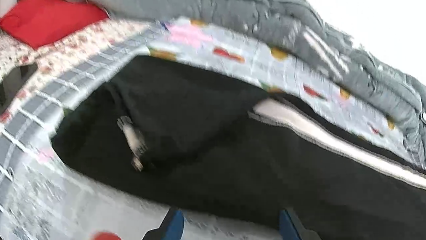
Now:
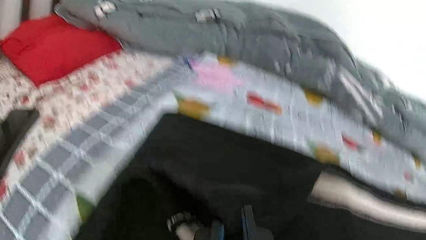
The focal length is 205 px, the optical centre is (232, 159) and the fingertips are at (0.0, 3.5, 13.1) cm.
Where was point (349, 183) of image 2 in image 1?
[296, 112]
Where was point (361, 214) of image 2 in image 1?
[306, 137]
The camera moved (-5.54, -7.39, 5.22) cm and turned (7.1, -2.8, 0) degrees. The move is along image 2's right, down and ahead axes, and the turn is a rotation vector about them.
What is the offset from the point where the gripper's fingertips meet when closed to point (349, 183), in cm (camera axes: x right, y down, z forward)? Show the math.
In image 1: (296, 112)
Lens distortion: too large to triangulate
Depth: about 25.4 cm
Right of the camera: about 16.6 cm
Down from the camera: about 3.5 cm
From the fingertips = (right, down, depth) - fingertips = (16.6, 3.5, 25.4) - (0.0, 3.5, 13.1) = (16.6, 0.0, 12.3) cm
Would closing now pinch that exact spot? no
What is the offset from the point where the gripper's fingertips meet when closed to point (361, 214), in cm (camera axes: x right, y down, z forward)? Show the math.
In image 1: (306, 137)
Lens distortion: too large to triangulate
Depth: about 22.2 cm
Right of the camera: about 16.9 cm
Down from the camera: about 7.3 cm
From the fingertips = (right, down, depth) - fingertips = (16.9, 7.3, 22.2) - (0.0, 3.5, 13.1) = (16.9, 3.8, 9.1) cm
Would closing now pinch that exact spot? no
